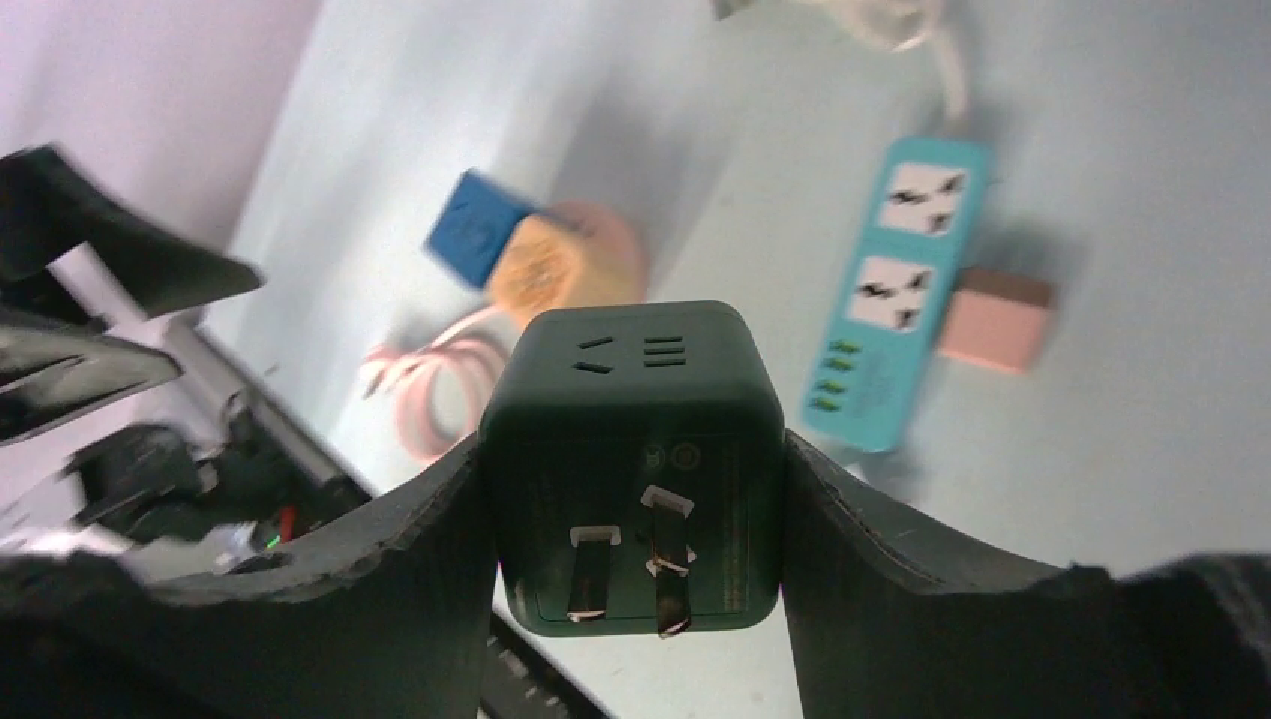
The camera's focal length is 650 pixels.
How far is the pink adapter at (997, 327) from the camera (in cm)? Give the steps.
Real size ≈ 4.6 cm
Edge pixels: (986, 368), (1012, 272)
Apparent size = sqrt((1012 - 986)^2 + (368 - 272)^2) = 99 px
Distance = focal length * real size / apparent size = 650 * 4.6 / 99 = 30.2 cm
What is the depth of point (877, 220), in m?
0.328
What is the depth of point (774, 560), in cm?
12.5
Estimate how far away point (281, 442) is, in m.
0.595
